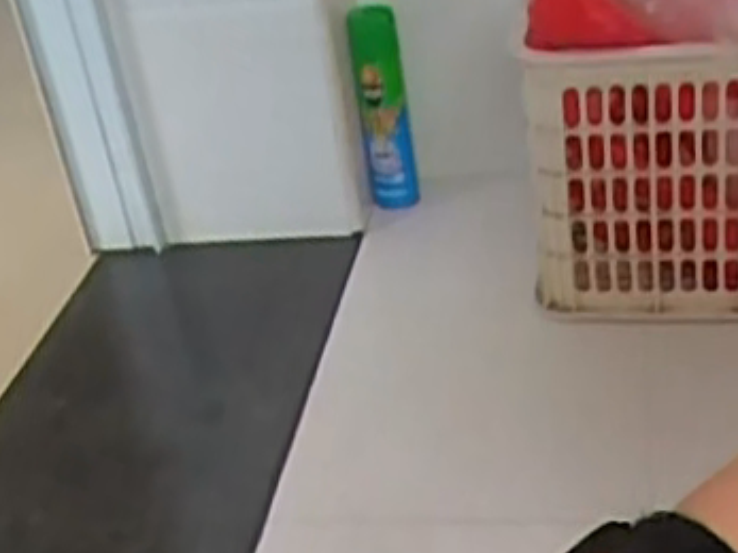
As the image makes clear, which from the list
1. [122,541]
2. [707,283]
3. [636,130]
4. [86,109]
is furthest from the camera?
[86,109]

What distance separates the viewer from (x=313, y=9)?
116.0 centimetres

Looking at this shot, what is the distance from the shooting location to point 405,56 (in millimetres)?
1284

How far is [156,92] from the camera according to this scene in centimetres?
126.6

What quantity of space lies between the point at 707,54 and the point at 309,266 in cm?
50.6

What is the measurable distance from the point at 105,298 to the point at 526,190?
0.47 metres

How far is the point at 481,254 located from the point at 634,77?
0.800ft

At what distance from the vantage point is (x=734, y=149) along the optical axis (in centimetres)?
104.1

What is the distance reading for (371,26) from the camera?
1274 millimetres

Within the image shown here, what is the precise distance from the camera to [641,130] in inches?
41.02

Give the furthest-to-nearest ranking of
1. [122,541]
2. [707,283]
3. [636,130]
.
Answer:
[707,283] → [636,130] → [122,541]

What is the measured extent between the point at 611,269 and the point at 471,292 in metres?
0.14

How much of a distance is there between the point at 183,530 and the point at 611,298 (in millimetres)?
448

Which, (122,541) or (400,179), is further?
(400,179)

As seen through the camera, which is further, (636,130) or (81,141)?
(81,141)

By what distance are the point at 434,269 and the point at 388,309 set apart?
0.200 feet

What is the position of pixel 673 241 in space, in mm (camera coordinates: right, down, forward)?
(278, -32, 1106)

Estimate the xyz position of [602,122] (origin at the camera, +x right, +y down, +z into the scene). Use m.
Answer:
(0.199, -0.131, 1.034)

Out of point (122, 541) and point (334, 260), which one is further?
point (334, 260)

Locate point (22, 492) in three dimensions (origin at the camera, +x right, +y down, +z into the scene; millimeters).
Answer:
(-297, 185, 1041)

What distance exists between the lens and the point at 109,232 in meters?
1.37

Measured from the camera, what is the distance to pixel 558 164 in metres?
1.07

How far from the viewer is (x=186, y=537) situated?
3.097 feet
